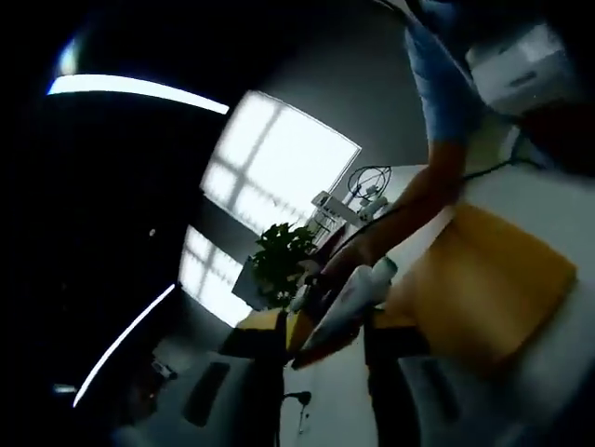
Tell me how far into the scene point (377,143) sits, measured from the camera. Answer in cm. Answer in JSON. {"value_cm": 214.5}
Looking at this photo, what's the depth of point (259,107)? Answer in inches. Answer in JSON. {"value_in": 87.5}
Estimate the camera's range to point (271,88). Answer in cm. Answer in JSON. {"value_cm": 204.8}
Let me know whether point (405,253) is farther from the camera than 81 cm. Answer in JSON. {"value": false}
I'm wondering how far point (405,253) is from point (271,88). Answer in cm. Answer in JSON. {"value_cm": 265.0}
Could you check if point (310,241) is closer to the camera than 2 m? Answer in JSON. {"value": true}
